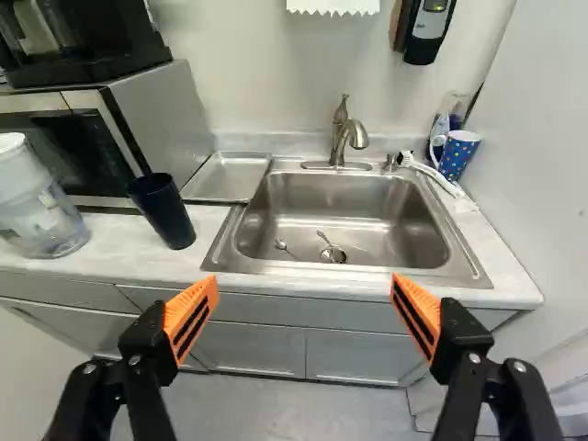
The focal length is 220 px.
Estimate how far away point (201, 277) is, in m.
0.452
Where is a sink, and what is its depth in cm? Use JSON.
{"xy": [340, 211], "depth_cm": 81.2}
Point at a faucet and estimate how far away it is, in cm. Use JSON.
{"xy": [339, 140], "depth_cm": 65.9}
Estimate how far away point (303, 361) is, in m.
0.746
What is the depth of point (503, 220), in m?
0.509
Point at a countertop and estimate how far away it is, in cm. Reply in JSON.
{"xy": [115, 253], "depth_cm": 49.7}
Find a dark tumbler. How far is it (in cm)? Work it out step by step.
Pixel: (163, 211)
Endpoints: (145, 174), (179, 249)
Size in pixels = sqrt((179 - 145)^2 + (249 - 174)^2) = 82 px
True size: about 17.1 cm
Distance from the camera = focal length * true size / size in pixels = 220 * 17.1 / 82 = 45.9 cm
